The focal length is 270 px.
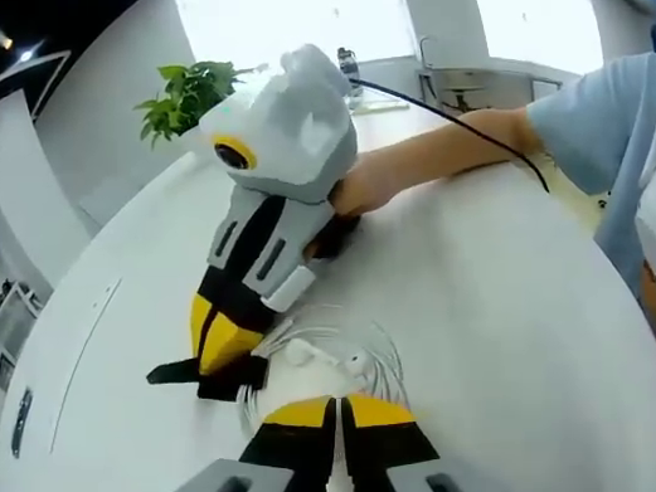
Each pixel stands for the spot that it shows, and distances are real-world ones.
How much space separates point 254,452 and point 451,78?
181.6cm

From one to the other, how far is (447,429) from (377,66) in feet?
6.736

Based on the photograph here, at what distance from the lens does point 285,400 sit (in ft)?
0.440

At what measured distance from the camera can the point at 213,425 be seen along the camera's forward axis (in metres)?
0.127

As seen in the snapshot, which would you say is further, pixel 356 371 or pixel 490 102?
pixel 490 102

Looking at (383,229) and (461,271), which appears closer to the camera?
(461,271)

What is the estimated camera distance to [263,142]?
0.440ft

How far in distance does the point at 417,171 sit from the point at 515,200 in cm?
10.8

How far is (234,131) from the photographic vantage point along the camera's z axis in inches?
5.12

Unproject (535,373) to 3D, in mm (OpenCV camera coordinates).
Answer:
(115, 66, 99)

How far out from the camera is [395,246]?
0.212 metres

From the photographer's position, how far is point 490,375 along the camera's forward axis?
0.361ft

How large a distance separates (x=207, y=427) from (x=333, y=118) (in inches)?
8.10

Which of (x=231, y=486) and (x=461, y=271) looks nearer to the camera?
(x=231, y=486)

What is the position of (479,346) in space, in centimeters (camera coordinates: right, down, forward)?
(8.7, 5.6, 12.6)

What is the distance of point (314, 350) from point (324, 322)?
0.022 m

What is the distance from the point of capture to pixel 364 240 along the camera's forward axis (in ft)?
0.747

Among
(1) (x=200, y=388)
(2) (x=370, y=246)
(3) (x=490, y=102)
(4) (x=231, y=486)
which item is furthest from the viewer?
(3) (x=490, y=102)

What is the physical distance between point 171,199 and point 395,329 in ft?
2.057

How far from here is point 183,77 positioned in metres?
0.526

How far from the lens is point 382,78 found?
162.4 cm

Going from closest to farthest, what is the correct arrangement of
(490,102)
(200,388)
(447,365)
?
(447,365) < (200,388) < (490,102)

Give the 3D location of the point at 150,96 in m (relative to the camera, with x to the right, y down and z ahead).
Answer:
(-1.530, -1.360, 1.651)
